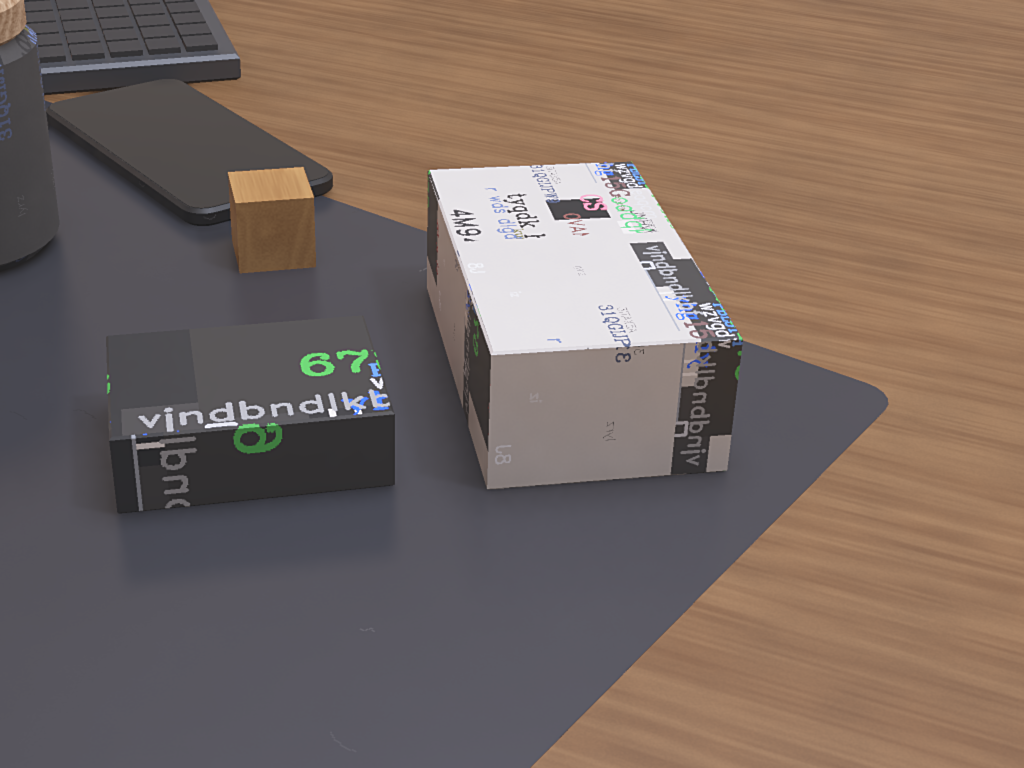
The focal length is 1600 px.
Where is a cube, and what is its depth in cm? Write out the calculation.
Location: (272, 219)
Endpoints: (269, 169), (276, 269)
Apparent span = sqrt((276 - 269)^2 + (269 - 169)^2) = 100 px
Physical span: about 4.2 cm
Distance = focal length * physical span / apparent span = 1600 * 4.2 / 100 = 67.2 cm
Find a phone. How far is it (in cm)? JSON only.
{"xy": [177, 145], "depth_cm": 72.8}
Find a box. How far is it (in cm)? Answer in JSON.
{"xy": [577, 326], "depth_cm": 50.4}
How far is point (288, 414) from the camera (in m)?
0.496
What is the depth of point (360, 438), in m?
0.502
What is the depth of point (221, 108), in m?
0.769
